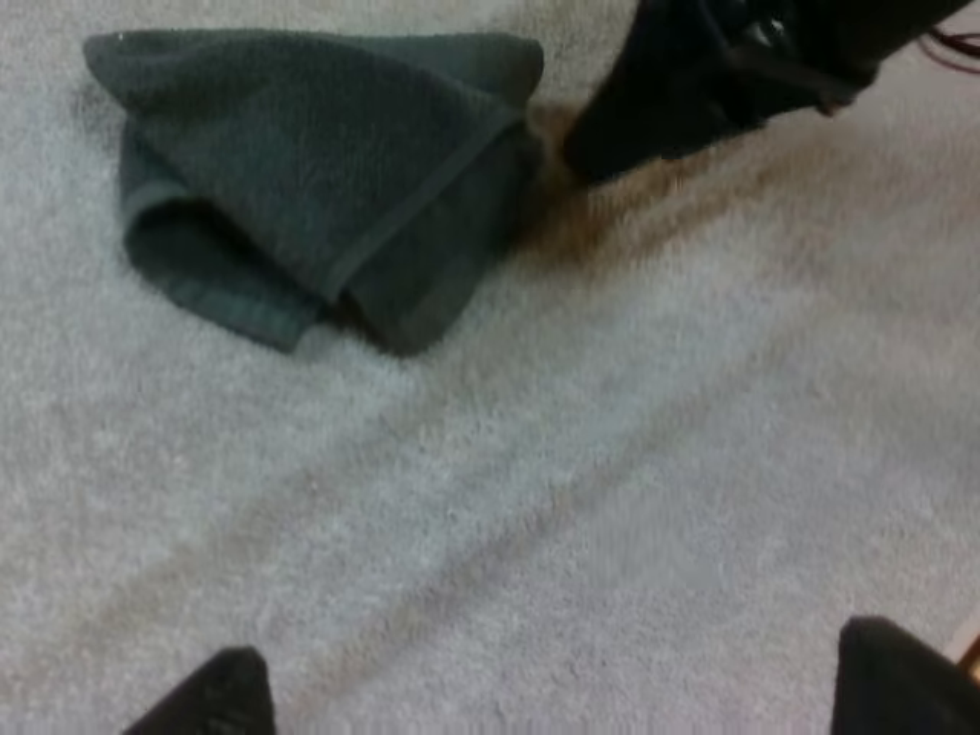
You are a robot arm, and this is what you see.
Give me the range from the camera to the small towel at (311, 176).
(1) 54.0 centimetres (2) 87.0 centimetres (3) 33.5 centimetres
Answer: 3
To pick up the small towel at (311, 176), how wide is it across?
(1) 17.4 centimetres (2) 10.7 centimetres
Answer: 2
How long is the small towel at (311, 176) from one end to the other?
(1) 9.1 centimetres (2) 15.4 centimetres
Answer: 2
